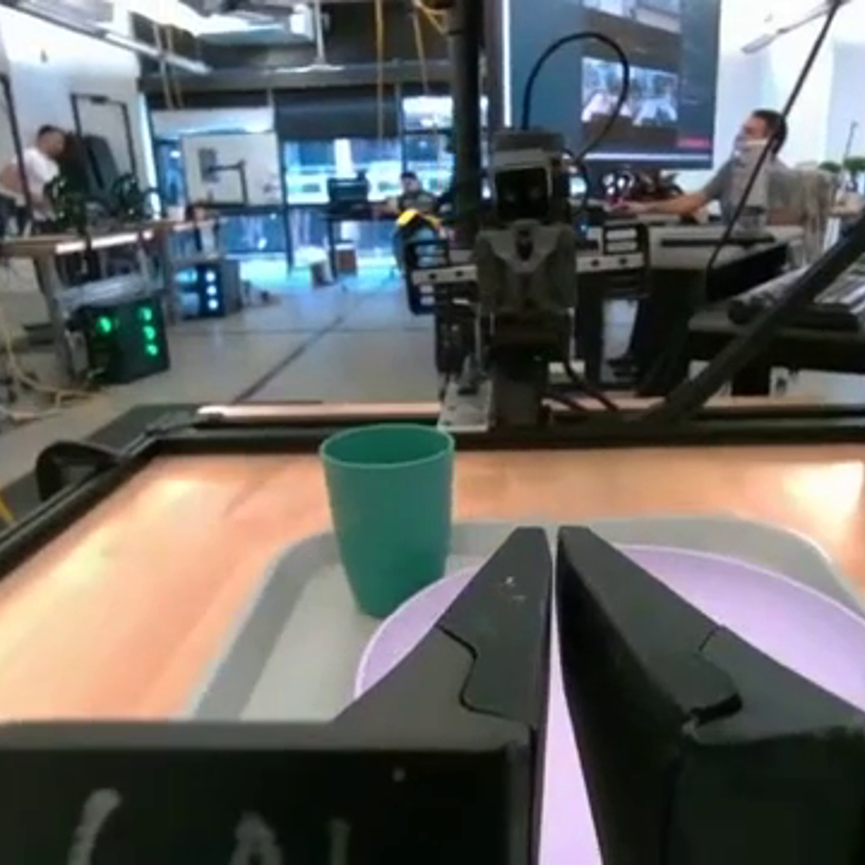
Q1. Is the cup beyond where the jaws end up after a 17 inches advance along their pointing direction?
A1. no

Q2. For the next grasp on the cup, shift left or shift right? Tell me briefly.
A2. Easy: left.

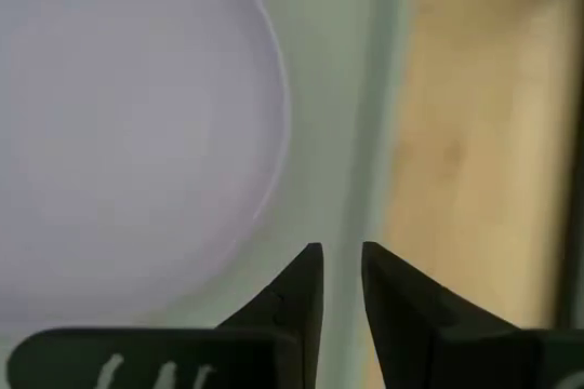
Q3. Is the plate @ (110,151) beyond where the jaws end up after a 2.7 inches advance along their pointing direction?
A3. yes

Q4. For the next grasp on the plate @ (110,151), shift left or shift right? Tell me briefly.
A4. Easy: left.

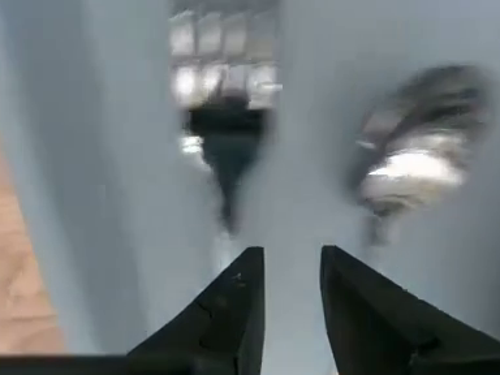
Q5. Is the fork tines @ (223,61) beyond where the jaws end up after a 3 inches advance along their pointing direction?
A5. no

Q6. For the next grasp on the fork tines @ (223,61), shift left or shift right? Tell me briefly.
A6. Easy: left.

